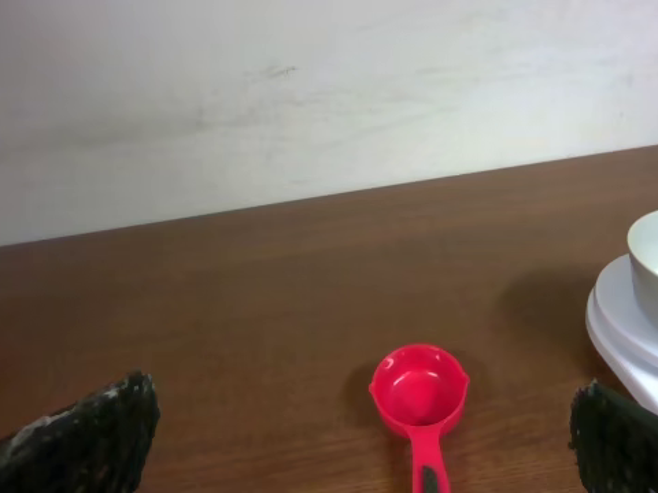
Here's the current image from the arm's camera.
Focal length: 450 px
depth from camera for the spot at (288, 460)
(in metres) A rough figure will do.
0.28 m.
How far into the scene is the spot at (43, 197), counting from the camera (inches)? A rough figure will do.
25 in.
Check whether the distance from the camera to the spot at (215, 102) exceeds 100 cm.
No.
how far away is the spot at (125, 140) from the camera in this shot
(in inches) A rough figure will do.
24 in.
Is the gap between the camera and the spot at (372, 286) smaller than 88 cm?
Yes.
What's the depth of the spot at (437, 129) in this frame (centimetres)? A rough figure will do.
58 cm.
